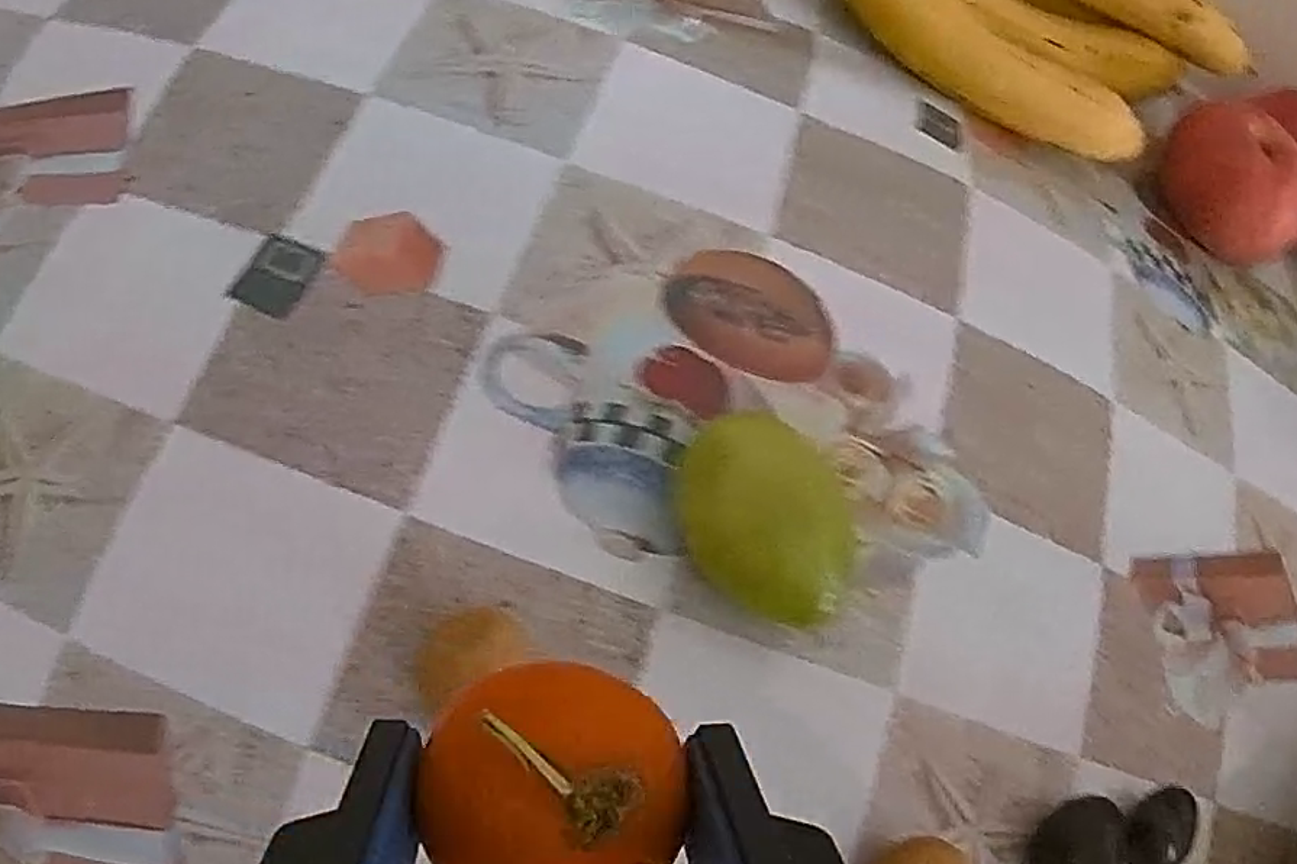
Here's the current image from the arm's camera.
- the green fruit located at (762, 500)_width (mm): 48
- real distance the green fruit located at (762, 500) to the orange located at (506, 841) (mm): 117
